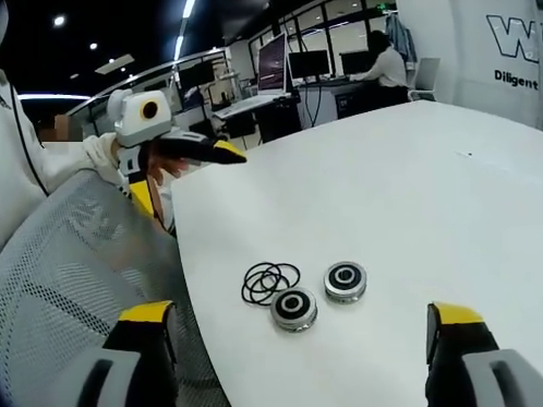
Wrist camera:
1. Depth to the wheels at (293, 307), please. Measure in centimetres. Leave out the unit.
18.9
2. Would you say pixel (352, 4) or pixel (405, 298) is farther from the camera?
pixel (352, 4)
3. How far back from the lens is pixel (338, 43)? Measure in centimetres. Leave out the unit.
325.5
